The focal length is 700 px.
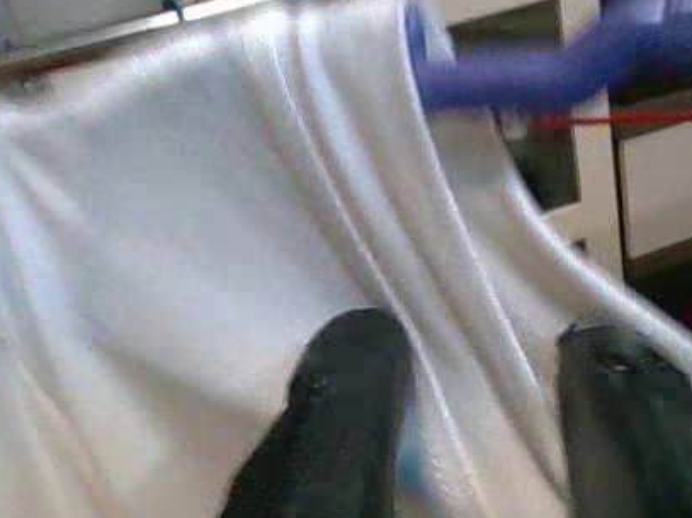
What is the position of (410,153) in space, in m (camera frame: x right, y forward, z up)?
(0.010, 0.103, 0.015)

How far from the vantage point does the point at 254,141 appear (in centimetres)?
11.1

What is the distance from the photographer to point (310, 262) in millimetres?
111

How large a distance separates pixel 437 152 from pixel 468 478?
48mm

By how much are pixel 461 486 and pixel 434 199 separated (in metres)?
0.04

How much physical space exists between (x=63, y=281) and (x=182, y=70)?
0.04 meters

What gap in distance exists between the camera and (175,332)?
0.12 metres

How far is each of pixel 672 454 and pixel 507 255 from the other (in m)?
0.04

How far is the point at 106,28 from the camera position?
1.639ft

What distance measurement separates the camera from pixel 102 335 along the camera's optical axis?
0.395 ft

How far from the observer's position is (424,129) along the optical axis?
101mm

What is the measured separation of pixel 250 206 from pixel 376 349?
0.125ft

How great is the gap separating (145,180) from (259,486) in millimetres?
65

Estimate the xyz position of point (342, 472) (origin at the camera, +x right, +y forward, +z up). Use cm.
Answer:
(0.0, 6.5, -2.0)

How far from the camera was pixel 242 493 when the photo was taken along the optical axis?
0.218ft

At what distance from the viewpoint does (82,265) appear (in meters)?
0.12

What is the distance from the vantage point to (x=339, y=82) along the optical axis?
10.5cm

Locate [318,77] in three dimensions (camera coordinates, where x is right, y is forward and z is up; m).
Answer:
(-0.004, 0.106, 0.027)
